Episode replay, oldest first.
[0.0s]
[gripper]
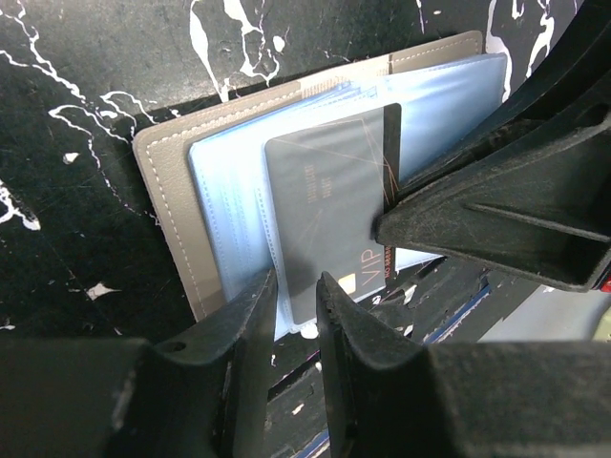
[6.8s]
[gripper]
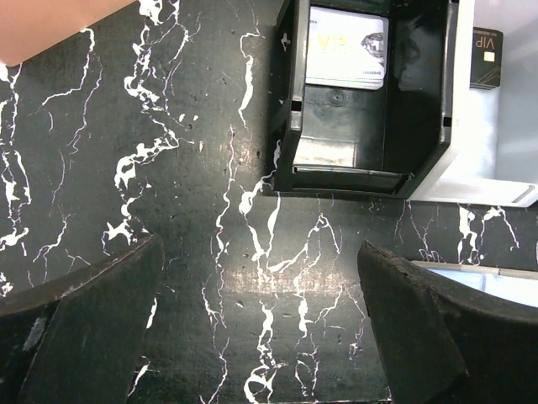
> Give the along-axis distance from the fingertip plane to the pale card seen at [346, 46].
21.3 cm
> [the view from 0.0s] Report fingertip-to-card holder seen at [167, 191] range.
6.1 cm
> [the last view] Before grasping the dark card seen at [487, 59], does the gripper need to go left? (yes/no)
no
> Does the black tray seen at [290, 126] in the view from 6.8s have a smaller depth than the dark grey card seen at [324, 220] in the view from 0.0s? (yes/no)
no
